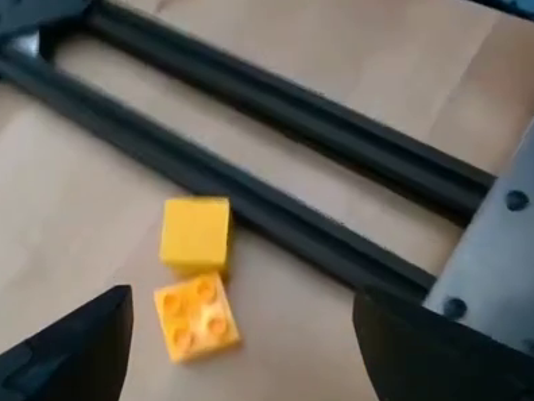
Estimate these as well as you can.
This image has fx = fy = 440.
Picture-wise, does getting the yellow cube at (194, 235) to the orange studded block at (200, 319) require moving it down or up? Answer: Down.
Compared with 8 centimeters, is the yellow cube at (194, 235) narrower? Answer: Yes.
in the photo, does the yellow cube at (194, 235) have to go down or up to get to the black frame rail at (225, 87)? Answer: Up.
